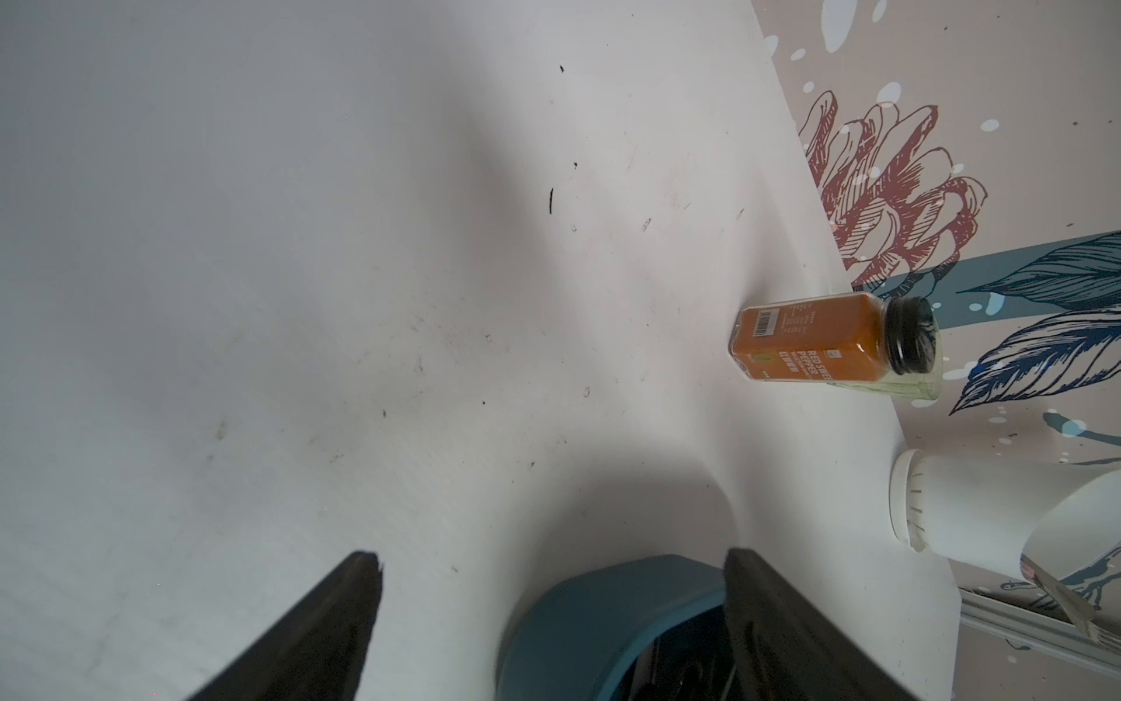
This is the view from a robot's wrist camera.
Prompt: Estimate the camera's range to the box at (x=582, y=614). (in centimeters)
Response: 16

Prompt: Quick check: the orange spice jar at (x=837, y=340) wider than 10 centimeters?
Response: No

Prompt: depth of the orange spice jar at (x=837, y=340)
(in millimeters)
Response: 241

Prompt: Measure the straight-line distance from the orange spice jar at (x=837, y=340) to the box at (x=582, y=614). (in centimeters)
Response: 21

